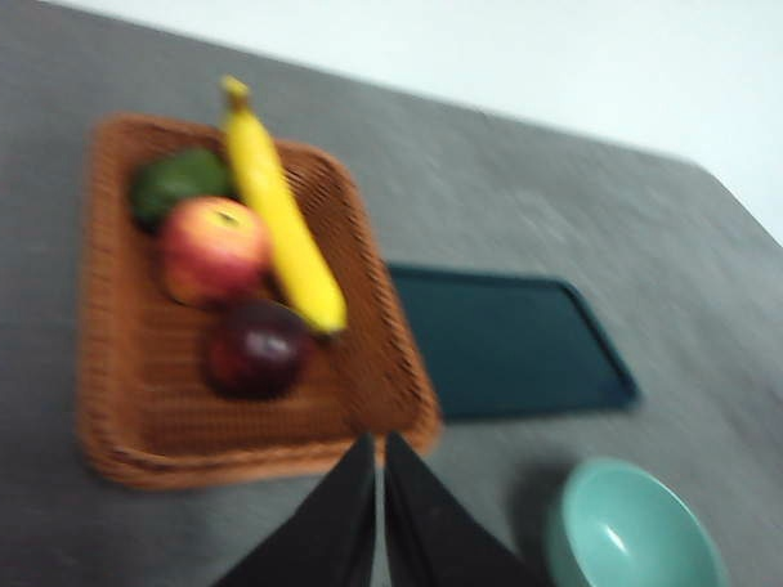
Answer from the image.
To place the teal bowl @ <626, 547> at the banana, which direction across the image would it travel, left or right? left
Moving the teal bowl @ <626, 547> horizontally to reach the basket @ <157, 430>: right or left? left
The banana doesn't move. Which direction in the frame, up or down, does the basket @ <157, 430> have to travel to reach it? up
To get the teal bowl @ <626, 547> onto the banana, is the required image direction down or up? up
